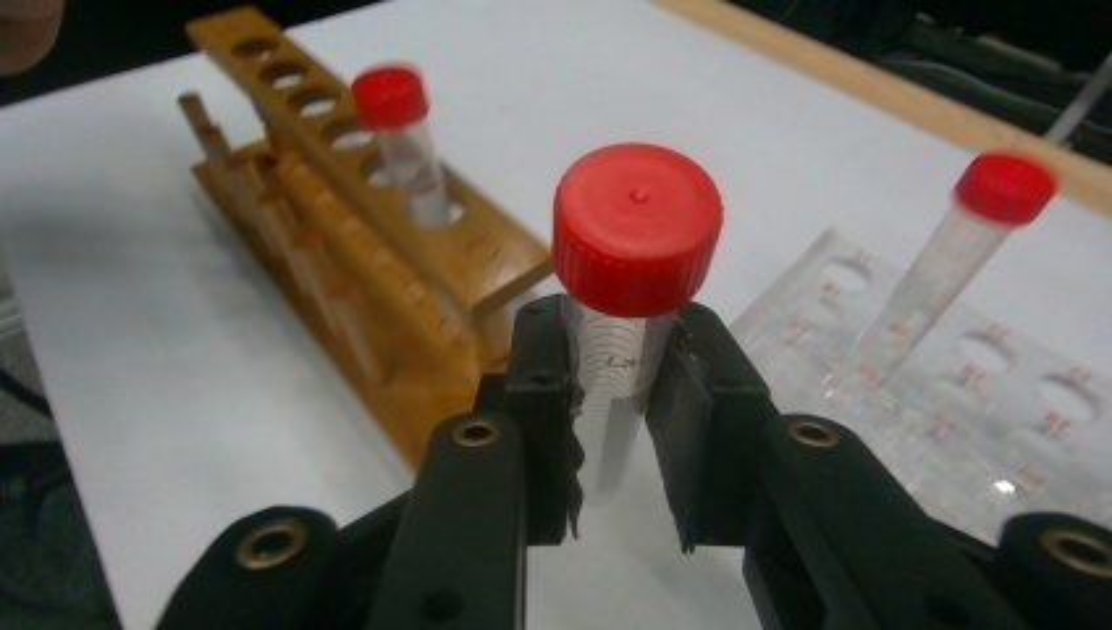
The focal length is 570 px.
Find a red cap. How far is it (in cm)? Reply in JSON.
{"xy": [638, 203], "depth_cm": 5.6}
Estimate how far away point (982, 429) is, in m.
0.166
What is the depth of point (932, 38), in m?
1.767
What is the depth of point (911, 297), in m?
0.188
